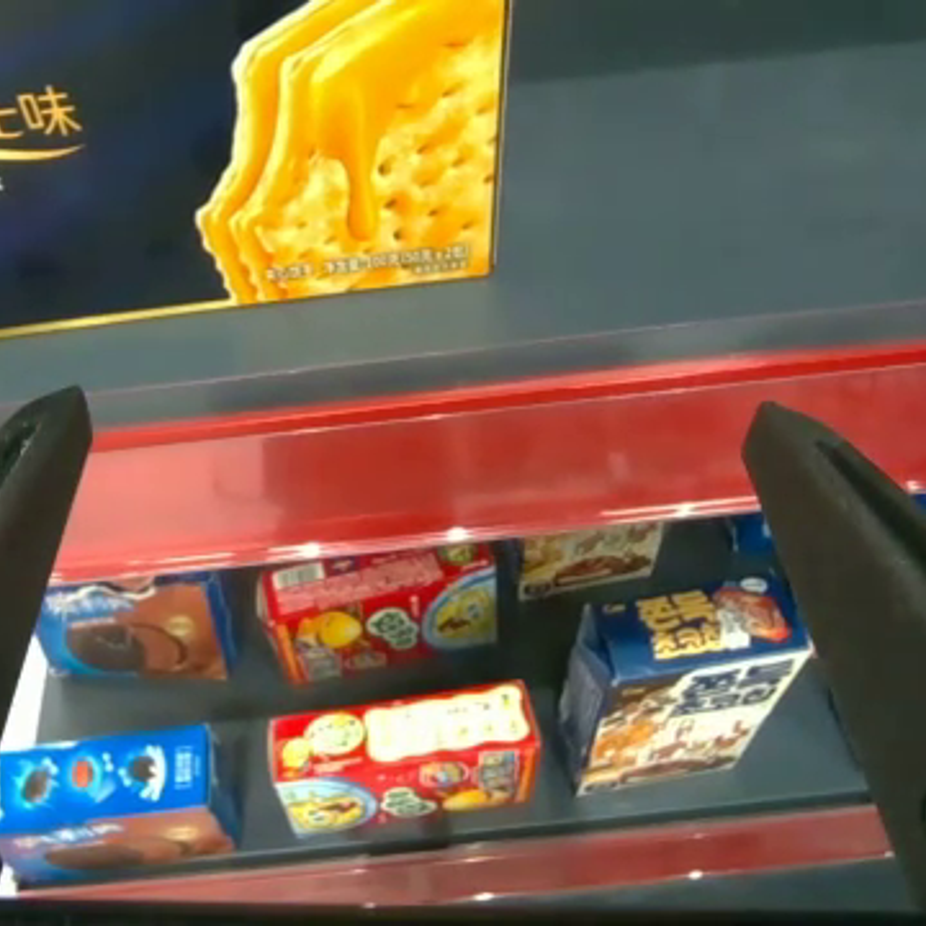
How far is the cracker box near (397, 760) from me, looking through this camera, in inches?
18 in.
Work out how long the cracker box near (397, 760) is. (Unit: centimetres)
15 cm.
